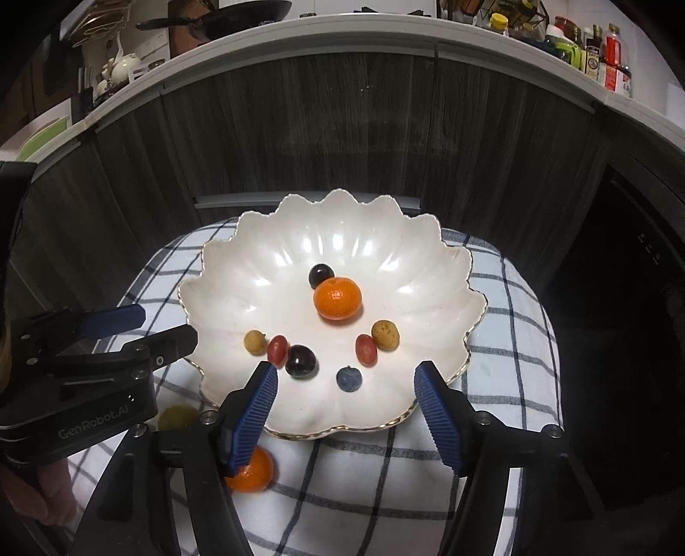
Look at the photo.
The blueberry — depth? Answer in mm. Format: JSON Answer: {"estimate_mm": 216}
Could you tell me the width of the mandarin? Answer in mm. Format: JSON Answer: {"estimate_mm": 47}
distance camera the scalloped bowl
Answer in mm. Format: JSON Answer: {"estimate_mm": 277}
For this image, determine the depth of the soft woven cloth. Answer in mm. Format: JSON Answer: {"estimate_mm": 242}
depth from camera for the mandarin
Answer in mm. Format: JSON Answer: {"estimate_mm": 246}
